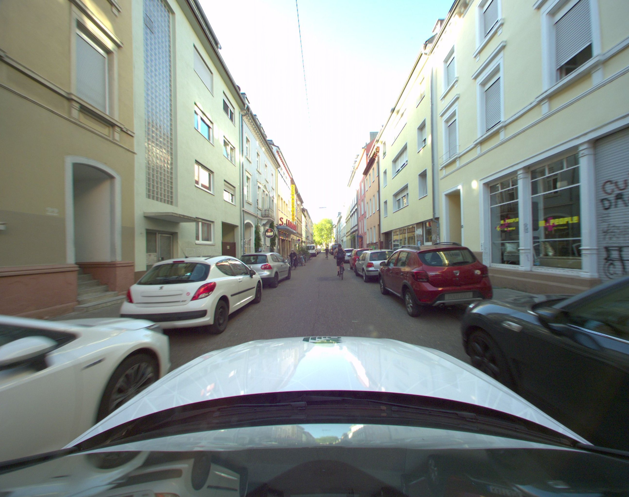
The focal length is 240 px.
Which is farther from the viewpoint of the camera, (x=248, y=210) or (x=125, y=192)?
(x=248, y=210)

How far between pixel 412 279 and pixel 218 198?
1219 cm

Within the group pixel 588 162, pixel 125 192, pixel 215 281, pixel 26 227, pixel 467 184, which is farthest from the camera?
pixel 467 184

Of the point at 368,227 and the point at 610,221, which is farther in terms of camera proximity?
the point at 368,227

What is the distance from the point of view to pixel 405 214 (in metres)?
16.1

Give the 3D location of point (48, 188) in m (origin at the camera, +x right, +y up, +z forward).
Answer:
(-6.05, 1.30, 5.27)

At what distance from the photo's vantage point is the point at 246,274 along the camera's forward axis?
6227 millimetres

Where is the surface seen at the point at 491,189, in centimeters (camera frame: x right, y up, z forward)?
(634, 208, 864)

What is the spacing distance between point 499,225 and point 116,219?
499 inches

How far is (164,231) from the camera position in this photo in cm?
928

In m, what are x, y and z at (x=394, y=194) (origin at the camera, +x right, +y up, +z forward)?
(6.00, 4.14, 18.61)

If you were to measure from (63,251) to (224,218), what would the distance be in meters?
9.32

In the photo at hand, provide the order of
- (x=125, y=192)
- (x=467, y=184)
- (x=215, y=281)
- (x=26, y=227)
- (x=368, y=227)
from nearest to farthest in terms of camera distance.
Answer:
(x=215, y=281) → (x=26, y=227) → (x=125, y=192) → (x=467, y=184) → (x=368, y=227)

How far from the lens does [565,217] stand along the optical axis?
5.89 meters

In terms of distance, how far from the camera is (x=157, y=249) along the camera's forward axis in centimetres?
892

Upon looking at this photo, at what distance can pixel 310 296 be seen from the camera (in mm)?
7644

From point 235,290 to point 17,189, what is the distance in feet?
15.3

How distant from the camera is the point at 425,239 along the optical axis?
1377cm

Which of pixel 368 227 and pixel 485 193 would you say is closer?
pixel 485 193

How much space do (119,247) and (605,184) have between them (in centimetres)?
1230

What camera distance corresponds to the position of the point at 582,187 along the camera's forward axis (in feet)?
17.4

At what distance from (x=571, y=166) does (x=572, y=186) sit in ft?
1.52

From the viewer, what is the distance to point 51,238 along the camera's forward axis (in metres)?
5.30
